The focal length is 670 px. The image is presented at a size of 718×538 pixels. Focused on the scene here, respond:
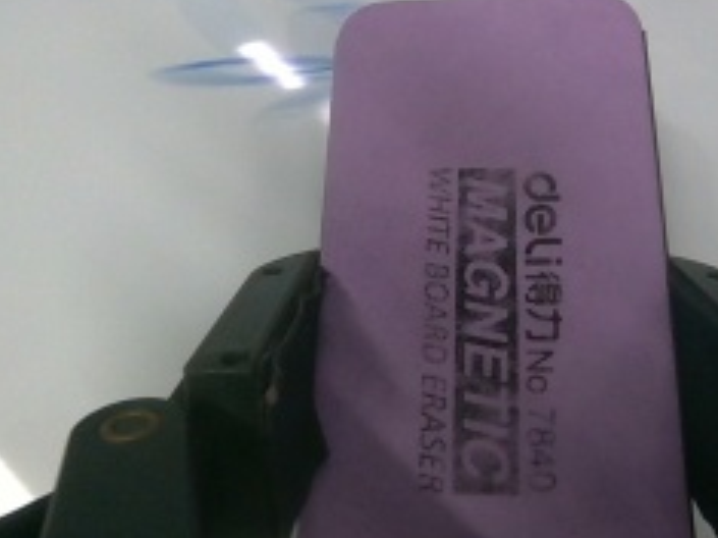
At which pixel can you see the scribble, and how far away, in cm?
(233, 50), 14.6 cm

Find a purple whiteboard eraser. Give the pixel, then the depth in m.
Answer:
(493, 304), 0.082 m

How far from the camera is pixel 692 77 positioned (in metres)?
0.14

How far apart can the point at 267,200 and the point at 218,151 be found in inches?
0.59

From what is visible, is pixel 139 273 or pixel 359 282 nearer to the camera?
pixel 359 282

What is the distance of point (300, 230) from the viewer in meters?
0.13

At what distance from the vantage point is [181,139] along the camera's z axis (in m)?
0.14

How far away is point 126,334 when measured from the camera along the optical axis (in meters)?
0.13

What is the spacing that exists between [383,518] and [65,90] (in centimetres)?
11.3

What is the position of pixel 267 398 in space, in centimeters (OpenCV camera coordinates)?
(-0.9, 1.3, 7.0)

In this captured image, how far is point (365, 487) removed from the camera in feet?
0.26

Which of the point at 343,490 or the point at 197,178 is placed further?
the point at 197,178

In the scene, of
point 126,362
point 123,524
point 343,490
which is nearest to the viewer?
point 123,524

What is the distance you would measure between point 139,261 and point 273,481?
0.238 feet

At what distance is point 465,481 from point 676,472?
0.96 inches

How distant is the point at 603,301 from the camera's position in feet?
0.26

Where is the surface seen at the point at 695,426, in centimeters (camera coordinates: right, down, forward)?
(4.0, 1.9, 7.6)

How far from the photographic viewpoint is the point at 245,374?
67 mm

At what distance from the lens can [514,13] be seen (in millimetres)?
92
